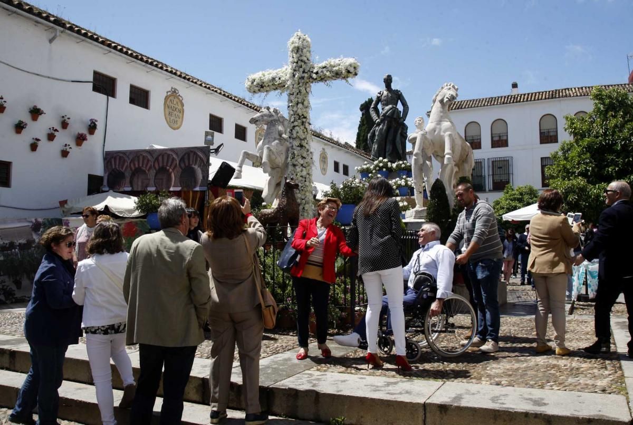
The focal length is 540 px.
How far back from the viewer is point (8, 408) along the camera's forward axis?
16.7 ft

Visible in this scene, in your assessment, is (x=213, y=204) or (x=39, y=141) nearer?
(x=213, y=204)

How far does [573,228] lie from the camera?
9.76 m

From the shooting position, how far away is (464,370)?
4824 mm

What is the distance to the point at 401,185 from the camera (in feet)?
47.5

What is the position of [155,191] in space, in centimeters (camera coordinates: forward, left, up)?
(1425, 425, 55)

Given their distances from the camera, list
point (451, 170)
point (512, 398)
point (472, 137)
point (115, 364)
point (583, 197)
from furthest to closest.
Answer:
point (472, 137) → point (583, 197) → point (451, 170) → point (115, 364) → point (512, 398)

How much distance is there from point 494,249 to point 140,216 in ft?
29.2

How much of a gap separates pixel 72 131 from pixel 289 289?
37.3 ft

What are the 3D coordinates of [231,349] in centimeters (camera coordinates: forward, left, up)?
(410, 64, -104)

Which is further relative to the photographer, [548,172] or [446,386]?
[548,172]

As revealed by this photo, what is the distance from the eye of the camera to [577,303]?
10055 mm

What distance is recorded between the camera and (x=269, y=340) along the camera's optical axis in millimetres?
6383

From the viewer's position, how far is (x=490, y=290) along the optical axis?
553 cm

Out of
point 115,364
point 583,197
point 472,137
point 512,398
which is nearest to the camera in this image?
point 512,398

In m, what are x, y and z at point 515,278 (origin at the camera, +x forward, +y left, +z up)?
(17.88, -6.60, -2.19)

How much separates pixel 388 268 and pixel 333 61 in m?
6.13

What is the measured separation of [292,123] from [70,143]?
8.49 metres

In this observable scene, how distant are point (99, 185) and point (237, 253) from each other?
13858 mm

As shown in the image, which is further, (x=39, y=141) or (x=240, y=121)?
(x=240, y=121)

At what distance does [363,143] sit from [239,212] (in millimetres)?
36209

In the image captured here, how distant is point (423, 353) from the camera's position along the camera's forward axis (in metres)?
5.55

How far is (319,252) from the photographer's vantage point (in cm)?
527
